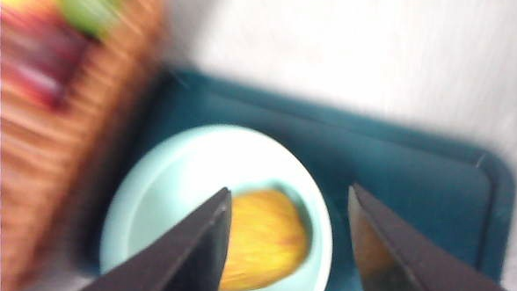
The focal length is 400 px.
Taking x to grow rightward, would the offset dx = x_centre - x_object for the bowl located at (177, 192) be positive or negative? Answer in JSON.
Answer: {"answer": "positive"}
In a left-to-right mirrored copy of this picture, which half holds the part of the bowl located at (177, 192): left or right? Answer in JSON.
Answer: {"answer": "right"}
